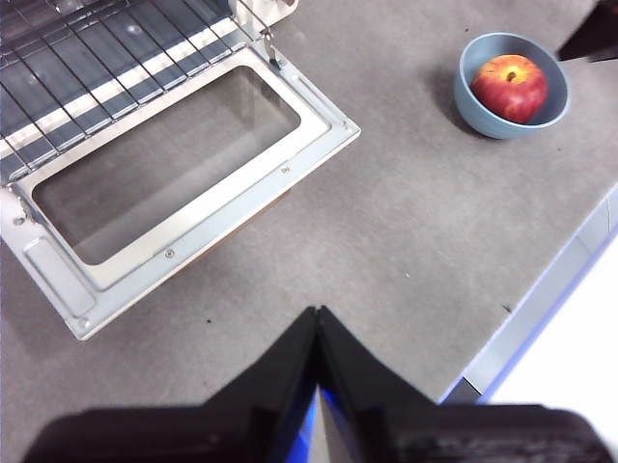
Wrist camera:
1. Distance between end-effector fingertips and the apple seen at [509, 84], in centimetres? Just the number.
40.3
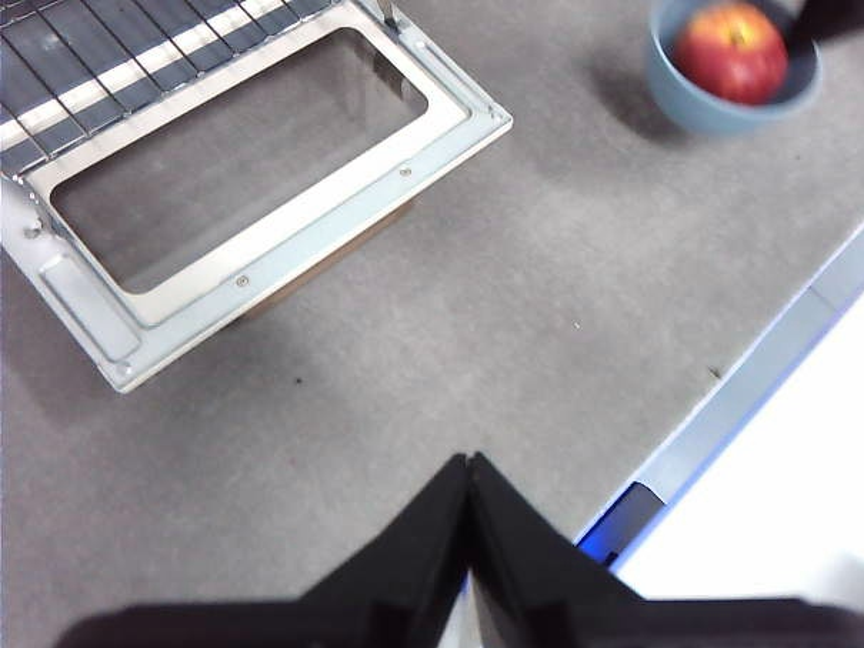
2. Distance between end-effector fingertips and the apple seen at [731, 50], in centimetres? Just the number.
44.2
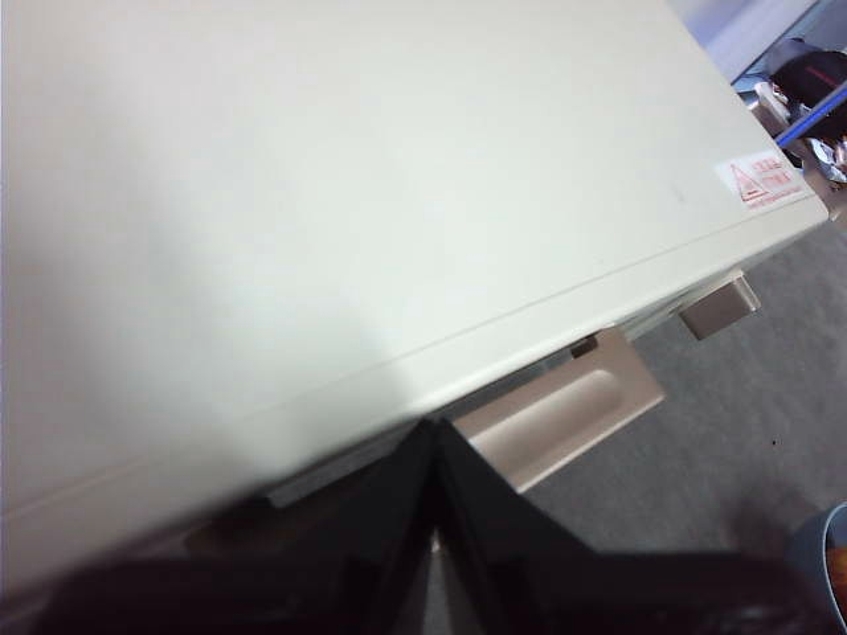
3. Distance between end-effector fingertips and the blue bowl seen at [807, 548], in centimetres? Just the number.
38.4
